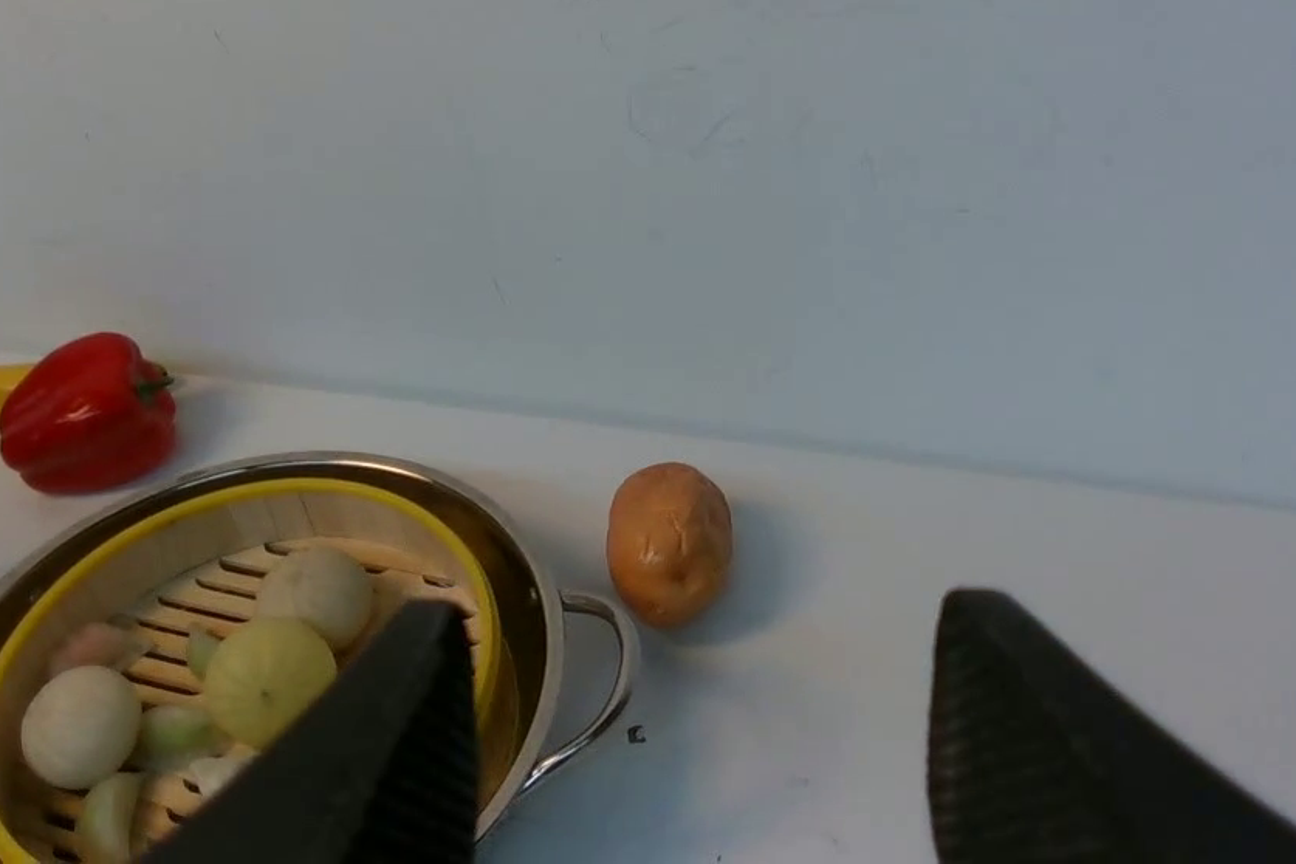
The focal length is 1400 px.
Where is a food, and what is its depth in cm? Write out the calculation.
Pixel: (666, 510)
Edges: (670, 463), (670, 626)
Apparent size = 626 - 463 = 163 px
Real size ≈ 8.2 cm
Depth = focal length · real size / apparent size = 1400 · 8.2 / 163 = 70.4 cm
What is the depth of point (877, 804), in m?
0.620
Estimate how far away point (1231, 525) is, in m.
0.729
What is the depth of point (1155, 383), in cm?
71.3
